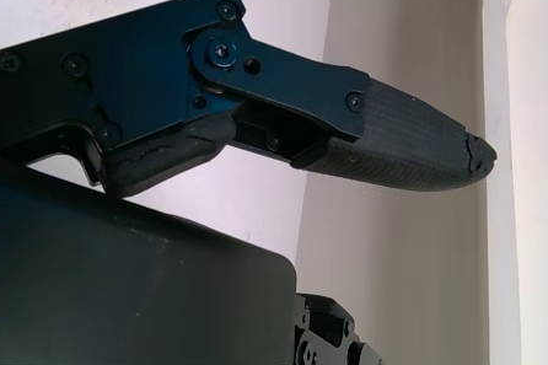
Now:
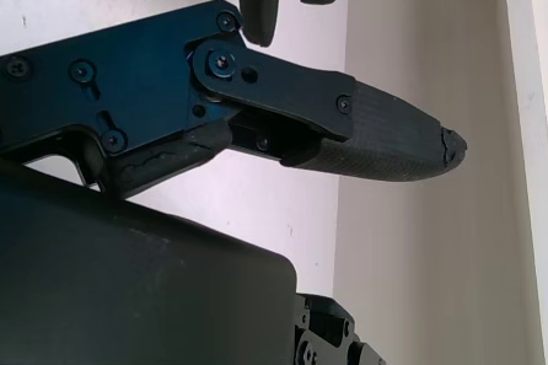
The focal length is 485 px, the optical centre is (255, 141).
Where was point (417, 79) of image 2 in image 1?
hidden
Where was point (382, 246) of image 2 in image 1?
[344, 257]
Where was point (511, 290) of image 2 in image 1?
[464, 309]
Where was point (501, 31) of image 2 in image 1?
[475, 55]
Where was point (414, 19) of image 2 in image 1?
[394, 35]
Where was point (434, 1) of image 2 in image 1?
[414, 20]
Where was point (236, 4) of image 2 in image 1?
hidden
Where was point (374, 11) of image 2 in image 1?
[355, 25]
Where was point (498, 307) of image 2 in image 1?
[450, 324]
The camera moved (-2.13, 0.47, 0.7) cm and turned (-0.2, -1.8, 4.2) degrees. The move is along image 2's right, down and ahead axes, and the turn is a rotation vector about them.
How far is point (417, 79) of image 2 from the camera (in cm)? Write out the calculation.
Same point in image 1: hidden, so can't triangulate
Estimated depth ≈ 88.4 cm
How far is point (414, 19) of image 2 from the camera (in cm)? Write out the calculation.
Same point in image 1: (394, 35)
Lens distortion: small
Corrected for the turn = (394, 35) rotated by (0.2, 1.8, -4.2) degrees = (402, 22)
Shift in x = 402 - 414 = -12 px
Pixels from centre = 402 - 255 = 147 px
Depth = (focal length × move right - pixels from centre × move ahead) / shift = (485 × (-2.13) - 147 × 0.7) / (-12) = (-1033.05 - 102.9) / (-12) = -1135.95 / (-12) = 94.7 cm
